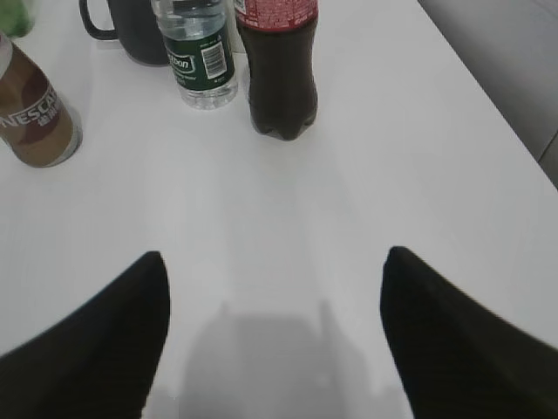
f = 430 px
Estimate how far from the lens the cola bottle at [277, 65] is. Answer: The camera is 30.2 cm from the cola bottle at [277, 65].
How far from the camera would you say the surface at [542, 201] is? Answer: It's 30.7 cm away.
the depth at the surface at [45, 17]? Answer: 50.5 cm, roughly.
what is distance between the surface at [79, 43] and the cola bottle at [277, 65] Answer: They're about 28.1 cm apart.
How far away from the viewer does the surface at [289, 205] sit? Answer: Depth: 31.9 cm.
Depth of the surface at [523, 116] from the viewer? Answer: That's 42.1 cm.
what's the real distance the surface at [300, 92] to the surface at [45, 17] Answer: About 36.4 cm apart.
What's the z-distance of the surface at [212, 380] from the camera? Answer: Roughly 25.2 cm from the viewpoint.
